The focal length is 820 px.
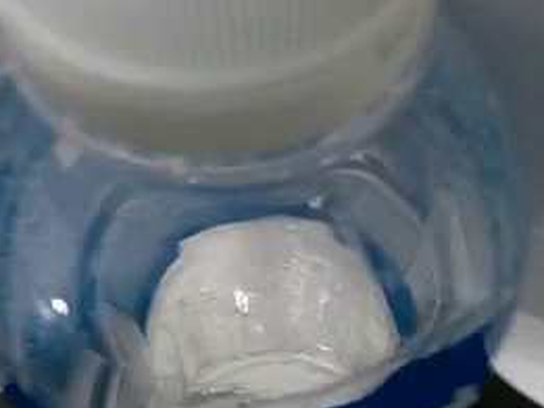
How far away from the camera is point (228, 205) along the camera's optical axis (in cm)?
7.0

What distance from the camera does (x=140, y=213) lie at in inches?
2.75

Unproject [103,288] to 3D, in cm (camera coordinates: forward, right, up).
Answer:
(7.1, -1.5, -0.7)

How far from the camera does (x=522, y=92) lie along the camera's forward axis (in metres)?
0.098

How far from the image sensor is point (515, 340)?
15.4cm

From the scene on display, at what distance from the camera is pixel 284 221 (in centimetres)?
7.0

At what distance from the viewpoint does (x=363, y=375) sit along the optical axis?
0.231ft

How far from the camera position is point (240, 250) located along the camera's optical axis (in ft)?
0.230

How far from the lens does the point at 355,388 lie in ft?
0.230

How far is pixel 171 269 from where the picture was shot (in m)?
0.071

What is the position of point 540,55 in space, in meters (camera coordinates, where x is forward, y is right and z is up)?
(0.091, 0.030, 0.017)

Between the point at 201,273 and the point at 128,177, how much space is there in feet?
0.033

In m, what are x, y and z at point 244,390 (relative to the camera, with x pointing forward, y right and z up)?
(0.070, -0.002, -0.016)
